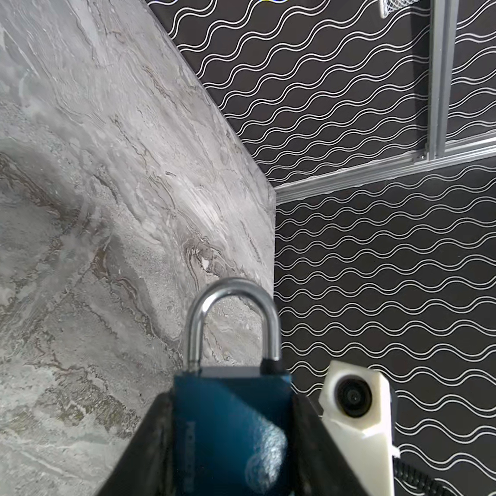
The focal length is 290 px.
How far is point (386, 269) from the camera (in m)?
0.662
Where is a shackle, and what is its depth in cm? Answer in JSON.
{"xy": [225, 287], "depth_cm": 9.5}
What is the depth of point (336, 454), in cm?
6.6
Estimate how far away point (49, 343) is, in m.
0.262
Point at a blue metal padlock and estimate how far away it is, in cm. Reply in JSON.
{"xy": [231, 404], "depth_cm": 8.2}
